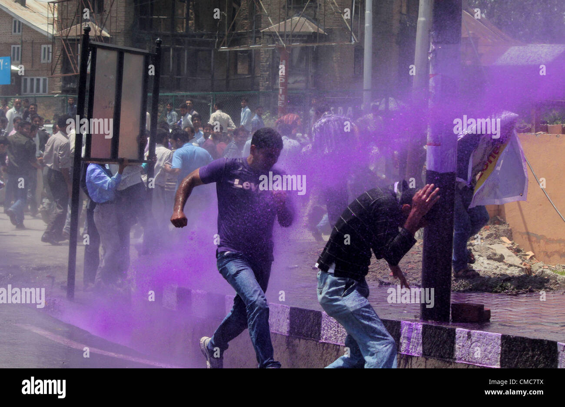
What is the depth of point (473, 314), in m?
5.184
